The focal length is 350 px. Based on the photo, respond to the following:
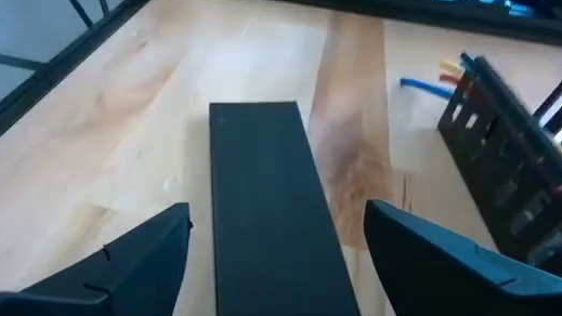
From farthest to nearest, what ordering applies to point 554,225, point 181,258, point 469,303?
point 554,225 → point 181,258 → point 469,303

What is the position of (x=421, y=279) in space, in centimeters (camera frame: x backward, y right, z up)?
(-7.9, 3.1, -2.7)

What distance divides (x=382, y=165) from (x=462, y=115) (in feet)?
0.159

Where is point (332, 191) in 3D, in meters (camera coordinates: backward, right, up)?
(-0.159, 0.023, -0.015)

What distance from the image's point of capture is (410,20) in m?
0.287

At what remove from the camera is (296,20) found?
0.266 meters

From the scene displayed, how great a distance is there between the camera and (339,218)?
0.150 metres

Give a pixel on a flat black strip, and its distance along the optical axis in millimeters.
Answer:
[263, 183], 146 millimeters

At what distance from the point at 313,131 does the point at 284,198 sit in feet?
0.179

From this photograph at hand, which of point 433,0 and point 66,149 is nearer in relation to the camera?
point 66,149

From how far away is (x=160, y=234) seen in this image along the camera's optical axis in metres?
0.077

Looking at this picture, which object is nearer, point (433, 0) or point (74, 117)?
point (74, 117)

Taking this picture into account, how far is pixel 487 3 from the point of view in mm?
284

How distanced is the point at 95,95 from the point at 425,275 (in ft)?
0.573

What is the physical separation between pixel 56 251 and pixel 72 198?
0.024 m

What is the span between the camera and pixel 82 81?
0.605 ft

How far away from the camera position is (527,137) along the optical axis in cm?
14.3

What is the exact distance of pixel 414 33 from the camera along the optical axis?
276 millimetres
